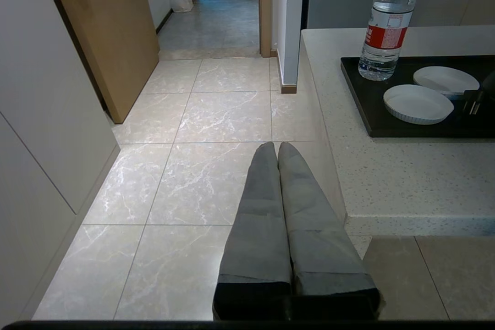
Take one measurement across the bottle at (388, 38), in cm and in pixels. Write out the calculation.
Actual size ≈ 6.2 cm
Edges: (366, 33), (402, 42)
Size in pixels = √((402 - 366)² + (42 - 33)²) = 37 px
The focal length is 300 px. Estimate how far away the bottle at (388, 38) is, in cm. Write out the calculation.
Distance from the camera = focal length · actual size / size in pixels = 300 · 6.2 / 37 = 50.3 cm
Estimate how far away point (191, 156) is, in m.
1.792
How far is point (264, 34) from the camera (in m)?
2.682
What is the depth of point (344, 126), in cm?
47.2
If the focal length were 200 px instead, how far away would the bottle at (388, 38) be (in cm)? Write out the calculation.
Distance from the camera = focal length · actual size / size in pixels = 200 · 6.2 / 37 = 33.5 cm
